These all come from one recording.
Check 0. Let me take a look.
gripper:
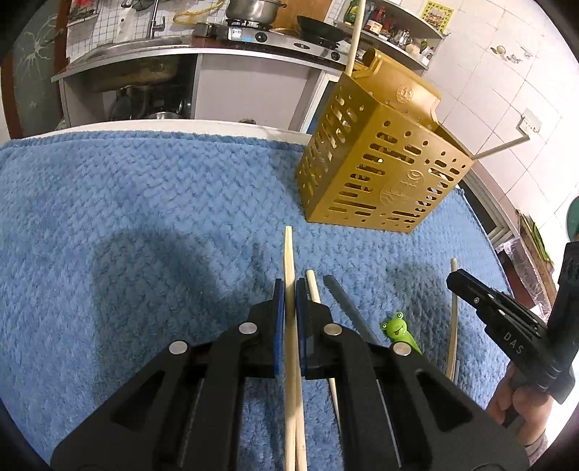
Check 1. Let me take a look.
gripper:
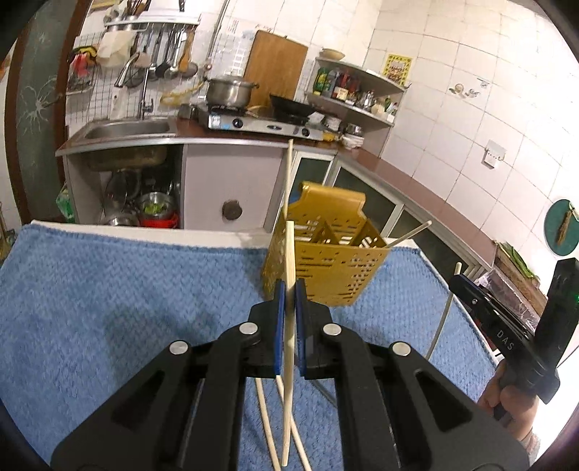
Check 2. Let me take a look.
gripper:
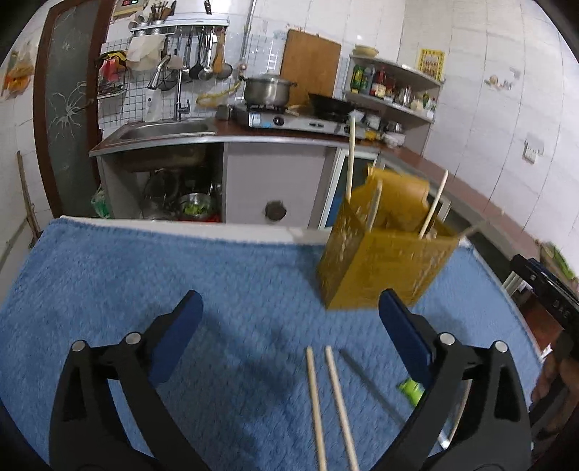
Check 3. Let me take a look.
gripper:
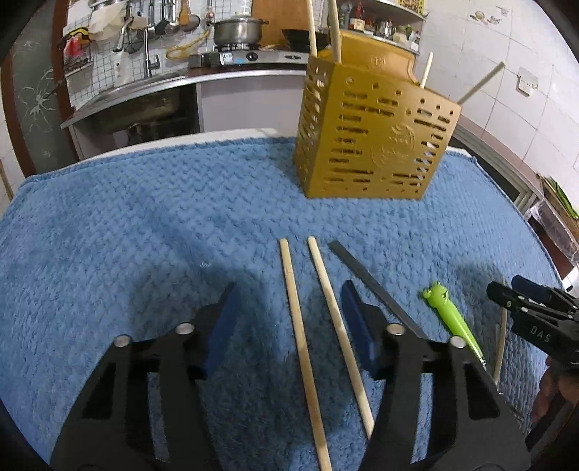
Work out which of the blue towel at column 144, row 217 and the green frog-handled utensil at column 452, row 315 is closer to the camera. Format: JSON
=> {"value": "green frog-handled utensil"}
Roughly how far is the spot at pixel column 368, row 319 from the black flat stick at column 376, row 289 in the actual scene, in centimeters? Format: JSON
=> {"value_cm": 7.8}
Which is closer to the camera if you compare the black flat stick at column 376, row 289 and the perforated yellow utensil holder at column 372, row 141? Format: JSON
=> {"value": "black flat stick"}
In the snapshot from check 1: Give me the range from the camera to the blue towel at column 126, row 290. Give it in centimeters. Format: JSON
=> {"value_cm": 25.1}
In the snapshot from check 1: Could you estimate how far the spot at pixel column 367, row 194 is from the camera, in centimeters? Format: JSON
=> {"value_cm": 121.4}
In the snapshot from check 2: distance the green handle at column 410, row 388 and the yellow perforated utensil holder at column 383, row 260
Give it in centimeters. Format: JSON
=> {"value_cm": 15.7}
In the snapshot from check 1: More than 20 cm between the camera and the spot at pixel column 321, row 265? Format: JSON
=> {"value": true}
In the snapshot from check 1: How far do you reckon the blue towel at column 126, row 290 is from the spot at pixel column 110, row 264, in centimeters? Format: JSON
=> {"value_cm": 6.4}
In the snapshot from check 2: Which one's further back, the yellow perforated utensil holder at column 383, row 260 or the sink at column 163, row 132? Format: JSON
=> {"value": "sink"}
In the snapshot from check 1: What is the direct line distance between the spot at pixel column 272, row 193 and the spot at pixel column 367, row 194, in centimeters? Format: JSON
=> {"value_cm": 57.1}
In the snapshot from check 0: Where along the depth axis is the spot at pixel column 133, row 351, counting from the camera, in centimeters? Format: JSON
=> {"value_cm": 10.2}
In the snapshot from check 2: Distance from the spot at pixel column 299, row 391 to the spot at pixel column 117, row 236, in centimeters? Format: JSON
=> {"value_cm": 35.3}
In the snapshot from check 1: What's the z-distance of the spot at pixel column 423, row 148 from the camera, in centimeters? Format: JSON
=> {"value_cm": 135.1}
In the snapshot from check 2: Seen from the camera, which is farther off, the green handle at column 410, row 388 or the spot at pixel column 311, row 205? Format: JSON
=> {"value": "spot at pixel column 311, row 205"}
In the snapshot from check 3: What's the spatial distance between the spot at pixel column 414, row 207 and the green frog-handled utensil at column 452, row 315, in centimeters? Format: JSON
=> {"value_cm": 14.0}
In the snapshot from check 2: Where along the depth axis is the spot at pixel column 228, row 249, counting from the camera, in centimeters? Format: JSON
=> {"value_cm": 32.5}
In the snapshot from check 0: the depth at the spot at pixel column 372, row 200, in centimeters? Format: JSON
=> {"value_cm": 20.1}
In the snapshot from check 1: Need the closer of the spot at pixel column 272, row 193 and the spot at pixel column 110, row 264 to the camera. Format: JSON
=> {"value": "spot at pixel column 110, row 264"}
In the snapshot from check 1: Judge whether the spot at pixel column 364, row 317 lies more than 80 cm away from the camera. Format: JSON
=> {"value": false}
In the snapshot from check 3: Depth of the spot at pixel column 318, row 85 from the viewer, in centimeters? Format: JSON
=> {"value_cm": 15.8}
